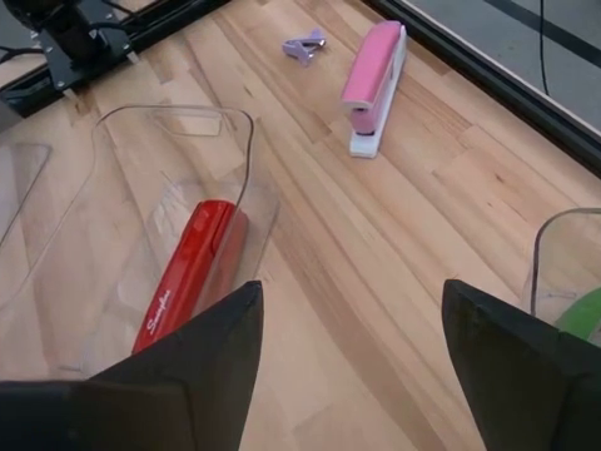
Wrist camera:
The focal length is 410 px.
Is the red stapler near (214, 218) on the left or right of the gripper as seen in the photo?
left
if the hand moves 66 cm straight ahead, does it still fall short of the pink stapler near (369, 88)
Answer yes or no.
no
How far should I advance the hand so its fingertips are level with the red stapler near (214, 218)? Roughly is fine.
roughly 25 cm
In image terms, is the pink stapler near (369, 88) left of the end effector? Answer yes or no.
no
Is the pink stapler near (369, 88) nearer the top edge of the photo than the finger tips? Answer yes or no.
yes
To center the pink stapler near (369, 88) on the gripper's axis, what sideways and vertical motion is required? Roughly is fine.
right: 4 cm; up: 4 cm
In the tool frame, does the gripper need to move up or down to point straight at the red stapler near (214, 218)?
down
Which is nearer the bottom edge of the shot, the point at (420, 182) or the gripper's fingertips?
the gripper's fingertips
